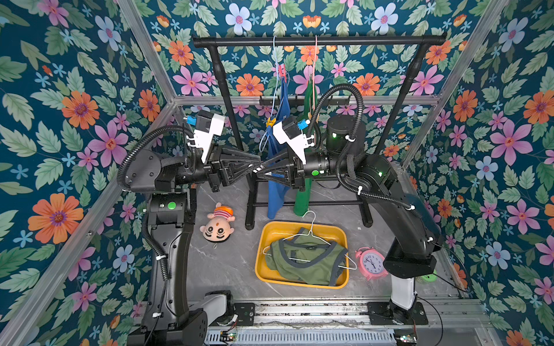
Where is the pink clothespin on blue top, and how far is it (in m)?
(282, 68), 0.857 m
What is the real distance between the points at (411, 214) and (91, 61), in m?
0.918
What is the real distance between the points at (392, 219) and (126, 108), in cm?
88.1
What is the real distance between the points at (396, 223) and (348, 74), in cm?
69.7
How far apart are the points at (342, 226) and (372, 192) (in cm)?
61.3
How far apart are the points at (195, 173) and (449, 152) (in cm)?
101.9
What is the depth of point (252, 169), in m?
0.440
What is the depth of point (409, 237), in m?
0.442
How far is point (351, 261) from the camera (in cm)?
80.5
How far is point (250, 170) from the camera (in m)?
0.441
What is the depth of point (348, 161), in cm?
40.4
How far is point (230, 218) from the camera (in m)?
0.945
